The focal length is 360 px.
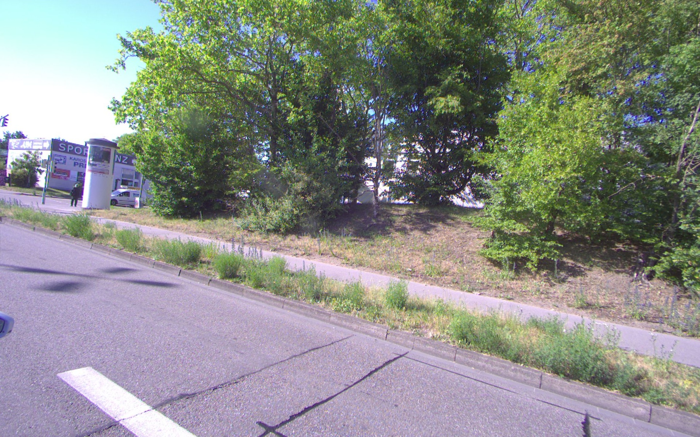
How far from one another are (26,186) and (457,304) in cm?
5493

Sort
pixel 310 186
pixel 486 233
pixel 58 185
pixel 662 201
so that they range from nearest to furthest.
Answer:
pixel 662 201 < pixel 486 233 < pixel 310 186 < pixel 58 185

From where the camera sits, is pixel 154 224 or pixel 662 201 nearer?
pixel 662 201

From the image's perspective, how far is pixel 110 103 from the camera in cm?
2379

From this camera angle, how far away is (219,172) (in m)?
16.9

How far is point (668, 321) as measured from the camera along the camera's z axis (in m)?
7.04

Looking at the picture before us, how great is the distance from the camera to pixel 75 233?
35.5 feet

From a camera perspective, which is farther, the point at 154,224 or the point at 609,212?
the point at 154,224

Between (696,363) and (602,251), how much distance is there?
555 centimetres

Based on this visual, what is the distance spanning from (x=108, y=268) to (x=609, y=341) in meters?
9.55

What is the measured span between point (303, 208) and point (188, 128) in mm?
7199

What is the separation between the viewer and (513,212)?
1088cm

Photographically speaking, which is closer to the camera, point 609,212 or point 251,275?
point 251,275

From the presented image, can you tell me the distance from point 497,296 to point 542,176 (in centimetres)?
362

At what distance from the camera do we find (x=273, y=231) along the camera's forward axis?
14.1 m

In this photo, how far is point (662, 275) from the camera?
7.59 metres

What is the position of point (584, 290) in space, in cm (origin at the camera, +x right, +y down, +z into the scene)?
(532, 137, 822)

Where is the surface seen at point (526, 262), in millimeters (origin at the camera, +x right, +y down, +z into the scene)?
(4928, 916, 10135)

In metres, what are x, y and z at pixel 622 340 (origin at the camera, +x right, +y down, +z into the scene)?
(3.96, 1.58, 5.26)

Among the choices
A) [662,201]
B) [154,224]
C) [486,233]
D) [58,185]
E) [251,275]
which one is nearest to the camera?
[251,275]

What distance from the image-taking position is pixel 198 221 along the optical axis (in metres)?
16.3

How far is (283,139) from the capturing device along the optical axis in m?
16.5

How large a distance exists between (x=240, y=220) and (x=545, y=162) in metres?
11.6
